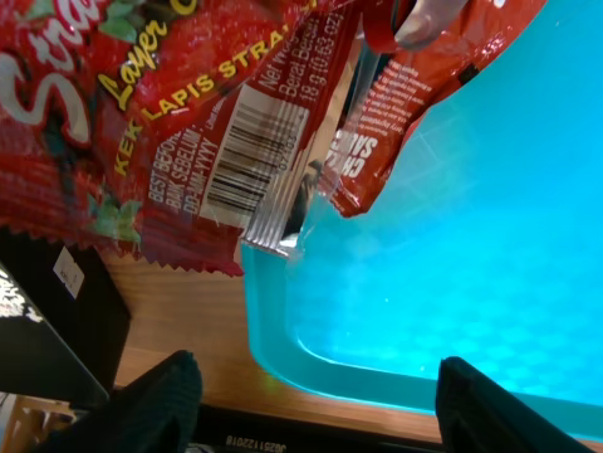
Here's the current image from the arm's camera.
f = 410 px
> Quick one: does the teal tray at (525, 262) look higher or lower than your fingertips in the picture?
Higher
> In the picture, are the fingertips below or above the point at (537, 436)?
Above
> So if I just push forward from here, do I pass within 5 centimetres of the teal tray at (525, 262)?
No
